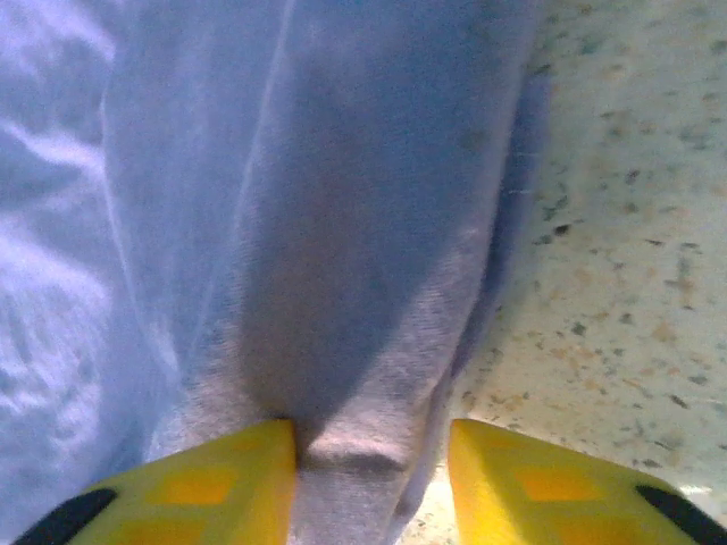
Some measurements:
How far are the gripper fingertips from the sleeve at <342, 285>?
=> 3 centimeters.
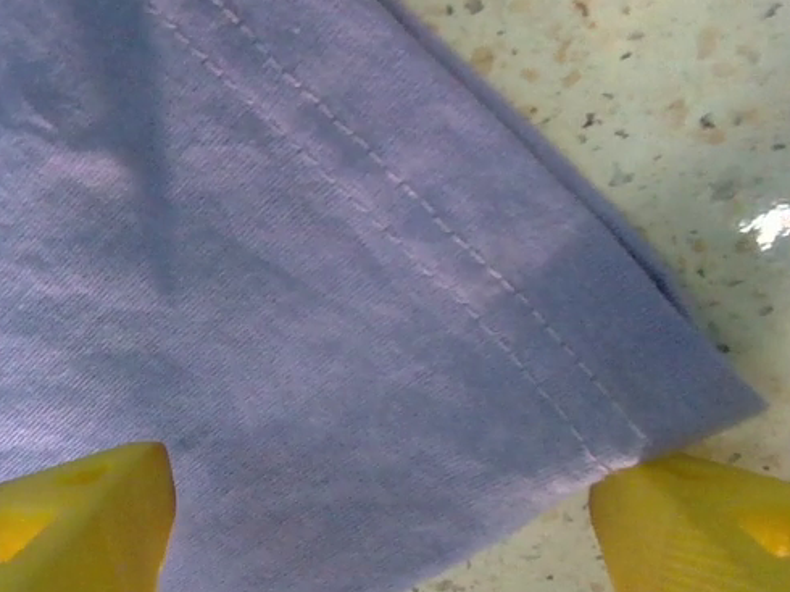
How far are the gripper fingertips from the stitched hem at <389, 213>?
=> 4 centimeters.
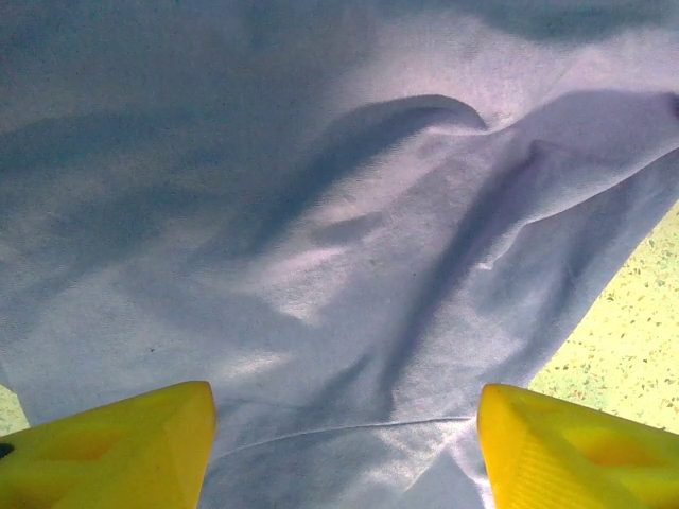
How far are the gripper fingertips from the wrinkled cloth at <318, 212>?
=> 8 centimeters.
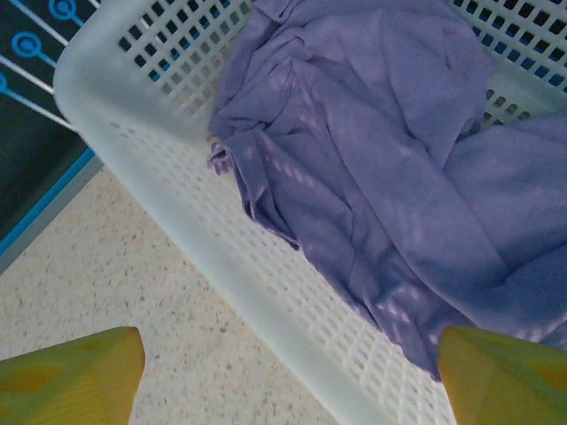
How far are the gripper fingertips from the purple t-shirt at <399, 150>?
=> 16 centimeters.
